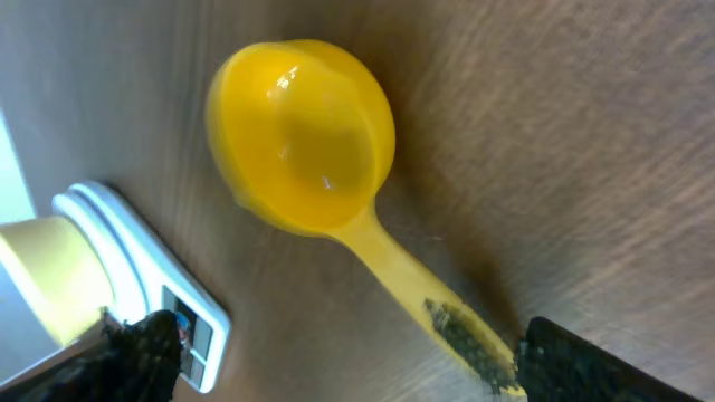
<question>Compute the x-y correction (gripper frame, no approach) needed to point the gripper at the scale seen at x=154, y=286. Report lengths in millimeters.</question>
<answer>left: 165 millimeters; down: 116 millimeters</answer>
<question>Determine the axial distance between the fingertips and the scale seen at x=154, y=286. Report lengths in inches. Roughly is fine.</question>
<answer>7 inches</answer>
